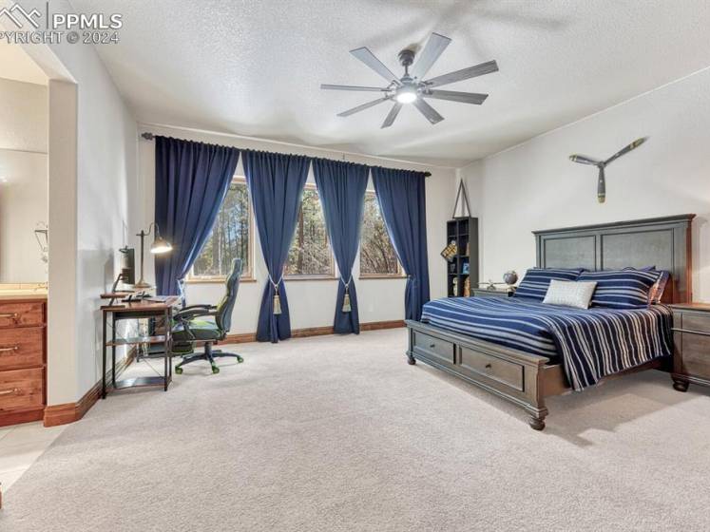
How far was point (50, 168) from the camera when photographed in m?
2.47

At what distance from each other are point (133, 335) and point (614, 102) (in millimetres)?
5979

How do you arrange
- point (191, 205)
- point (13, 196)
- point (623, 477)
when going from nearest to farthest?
point (623, 477), point (13, 196), point (191, 205)

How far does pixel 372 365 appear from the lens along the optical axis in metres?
3.82

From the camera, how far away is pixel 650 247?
365 cm

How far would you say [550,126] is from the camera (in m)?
4.57

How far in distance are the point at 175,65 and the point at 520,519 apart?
4.03 metres

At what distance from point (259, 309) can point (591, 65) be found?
15.3 ft

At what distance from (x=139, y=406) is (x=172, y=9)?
2.94 meters

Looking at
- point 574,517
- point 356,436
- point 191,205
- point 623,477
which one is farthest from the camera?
point 191,205

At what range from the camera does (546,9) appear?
243cm

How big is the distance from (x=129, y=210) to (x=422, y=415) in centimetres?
404

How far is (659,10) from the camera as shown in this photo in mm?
2455

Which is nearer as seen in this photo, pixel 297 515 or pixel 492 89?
pixel 297 515

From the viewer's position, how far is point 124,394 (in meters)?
3.03

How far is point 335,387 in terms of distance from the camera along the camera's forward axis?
10.4 ft

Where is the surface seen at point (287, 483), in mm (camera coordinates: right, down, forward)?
(-340, 1099, 1784)

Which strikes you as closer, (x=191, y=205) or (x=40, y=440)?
(x=40, y=440)

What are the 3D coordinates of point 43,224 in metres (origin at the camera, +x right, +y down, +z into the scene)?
(-2.64, -0.35, 3.02)

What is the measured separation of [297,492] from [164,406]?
5.30 feet

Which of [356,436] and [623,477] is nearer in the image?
[623,477]

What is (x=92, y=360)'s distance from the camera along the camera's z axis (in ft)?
9.38

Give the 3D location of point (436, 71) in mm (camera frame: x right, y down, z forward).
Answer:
(753, -1783, 3208)
